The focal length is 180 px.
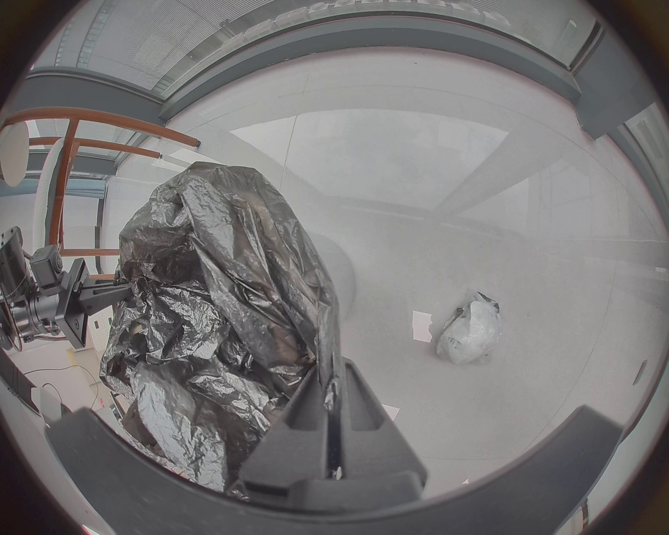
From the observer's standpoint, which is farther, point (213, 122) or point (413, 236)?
point (213, 122)

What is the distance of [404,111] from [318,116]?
0.507ft

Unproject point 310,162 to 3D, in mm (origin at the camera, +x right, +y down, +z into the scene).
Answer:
(-41, -187, 293)

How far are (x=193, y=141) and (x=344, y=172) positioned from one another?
0.486 metres

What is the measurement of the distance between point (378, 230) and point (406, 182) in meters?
0.084

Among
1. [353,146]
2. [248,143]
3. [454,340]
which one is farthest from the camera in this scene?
[248,143]

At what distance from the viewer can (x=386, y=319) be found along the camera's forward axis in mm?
280

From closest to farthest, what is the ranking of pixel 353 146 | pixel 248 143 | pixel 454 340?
pixel 454 340 → pixel 353 146 → pixel 248 143

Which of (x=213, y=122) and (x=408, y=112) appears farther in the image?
(x=213, y=122)

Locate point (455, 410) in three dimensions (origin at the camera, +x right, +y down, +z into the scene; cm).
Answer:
(23.3, 27.4, 25.0)

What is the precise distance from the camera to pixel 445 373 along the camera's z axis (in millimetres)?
255

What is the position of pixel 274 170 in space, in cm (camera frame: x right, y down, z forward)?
(-11.5, -18.8, 31.7)

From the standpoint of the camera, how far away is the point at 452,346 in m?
0.216

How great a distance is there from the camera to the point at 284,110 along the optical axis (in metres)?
0.298

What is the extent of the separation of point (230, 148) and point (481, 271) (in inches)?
22.26

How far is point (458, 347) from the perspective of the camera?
0.209m

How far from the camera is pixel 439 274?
24.7cm

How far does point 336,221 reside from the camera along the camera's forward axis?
0.950 feet

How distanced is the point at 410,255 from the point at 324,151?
225 millimetres

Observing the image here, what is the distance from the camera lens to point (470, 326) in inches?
8.21

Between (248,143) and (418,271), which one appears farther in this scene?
(248,143)

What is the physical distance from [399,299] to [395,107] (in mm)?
319

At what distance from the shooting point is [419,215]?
248mm
